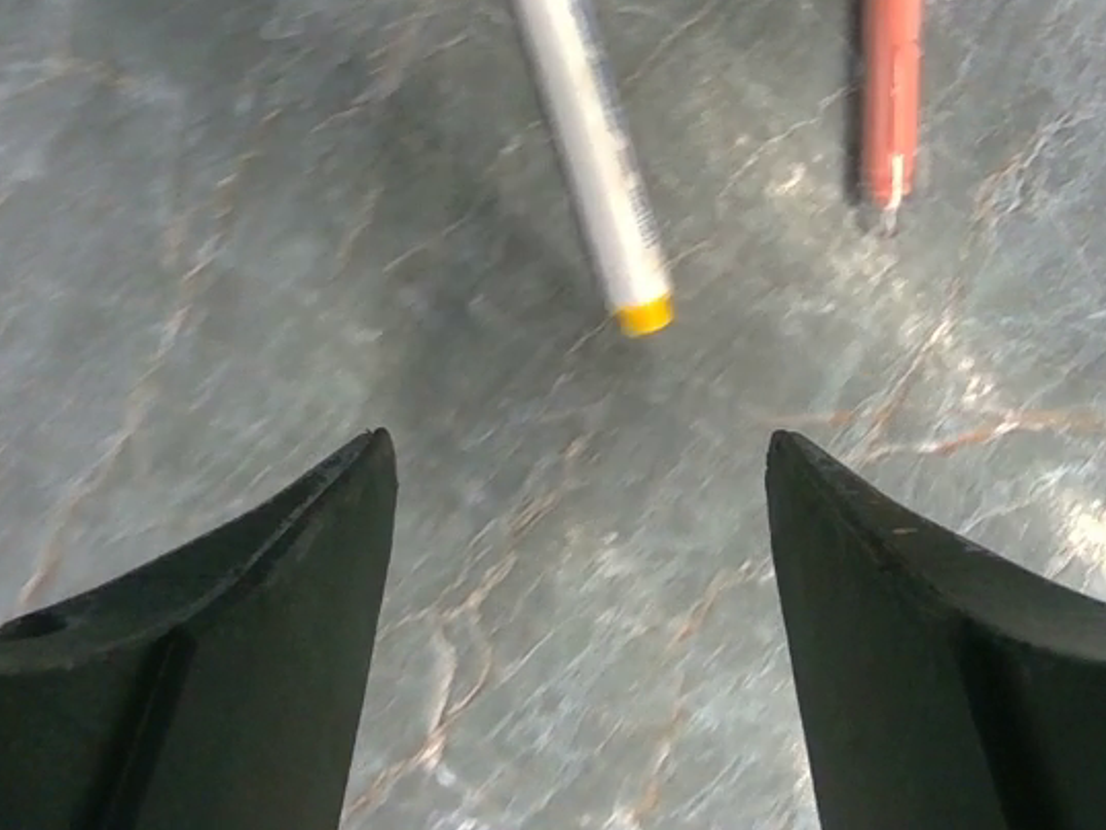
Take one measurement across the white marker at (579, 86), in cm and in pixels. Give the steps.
Real size ~ 1.4 cm
Edges: (545, 97), (610, 77)
Size in pixels = sqrt((610 - 545)**2 + (97 - 77)**2) = 68 px
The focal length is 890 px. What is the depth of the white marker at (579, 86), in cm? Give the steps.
Depth = focal length * real size / size in pixels = 890 * 1.4 / 68 = 18.3 cm
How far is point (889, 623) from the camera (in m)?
0.089
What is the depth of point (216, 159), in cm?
18.0
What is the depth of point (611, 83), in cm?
18.0
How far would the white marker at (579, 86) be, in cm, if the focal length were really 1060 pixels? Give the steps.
Depth = focal length * real size / size in pixels = 1060 * 1.4 / 68 = 21.8 cm
